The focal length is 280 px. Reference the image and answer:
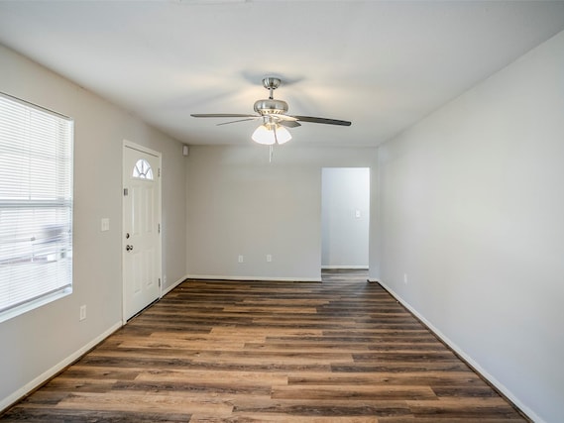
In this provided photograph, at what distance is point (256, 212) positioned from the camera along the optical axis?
5.05 m

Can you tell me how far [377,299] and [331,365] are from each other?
194 centimetres

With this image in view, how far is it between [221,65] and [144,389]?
8.17 feet

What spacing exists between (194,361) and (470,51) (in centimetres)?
319

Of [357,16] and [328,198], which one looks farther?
[328,198]

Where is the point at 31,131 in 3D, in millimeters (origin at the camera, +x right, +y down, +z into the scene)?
(-1863, -598, 2101)

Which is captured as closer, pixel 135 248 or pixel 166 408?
pixel 166 408

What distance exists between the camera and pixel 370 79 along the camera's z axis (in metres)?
2.27

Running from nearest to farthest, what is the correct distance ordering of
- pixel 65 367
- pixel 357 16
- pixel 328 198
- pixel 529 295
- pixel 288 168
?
pixel 357 16
pixel 529 295
pixel 65 367
pixel 288 168
pixel 328 198

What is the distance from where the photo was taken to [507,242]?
204cm

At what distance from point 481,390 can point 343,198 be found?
13.7ft

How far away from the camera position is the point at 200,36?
1.73 metres

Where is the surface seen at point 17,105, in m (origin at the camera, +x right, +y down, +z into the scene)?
(-1.87, -0.75, 2.00)

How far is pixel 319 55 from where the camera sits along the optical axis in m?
1.92

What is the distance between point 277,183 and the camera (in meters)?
5.02

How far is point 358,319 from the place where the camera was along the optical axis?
3371 millimetres

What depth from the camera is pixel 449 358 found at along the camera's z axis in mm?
2508

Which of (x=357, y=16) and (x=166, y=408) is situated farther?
(x=166, y=408)

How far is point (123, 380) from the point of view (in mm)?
2203

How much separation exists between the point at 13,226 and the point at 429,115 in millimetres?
3936

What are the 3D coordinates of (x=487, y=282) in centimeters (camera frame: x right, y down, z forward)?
(166, 58, 224)

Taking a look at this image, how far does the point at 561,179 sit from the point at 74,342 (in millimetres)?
3809

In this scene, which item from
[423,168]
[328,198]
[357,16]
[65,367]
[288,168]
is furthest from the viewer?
[328,198]
